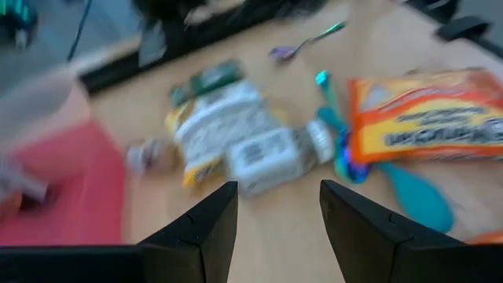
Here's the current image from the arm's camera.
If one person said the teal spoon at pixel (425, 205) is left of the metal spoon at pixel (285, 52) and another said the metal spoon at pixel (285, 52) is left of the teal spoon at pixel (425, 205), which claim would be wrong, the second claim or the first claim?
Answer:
the first claim
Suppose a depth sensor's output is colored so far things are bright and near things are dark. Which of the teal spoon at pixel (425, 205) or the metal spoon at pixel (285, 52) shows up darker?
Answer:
the teal spoon
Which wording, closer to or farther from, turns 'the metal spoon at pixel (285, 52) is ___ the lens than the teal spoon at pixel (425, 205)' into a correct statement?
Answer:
farther from
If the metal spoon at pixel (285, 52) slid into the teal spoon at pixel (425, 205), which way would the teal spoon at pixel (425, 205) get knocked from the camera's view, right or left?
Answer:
right
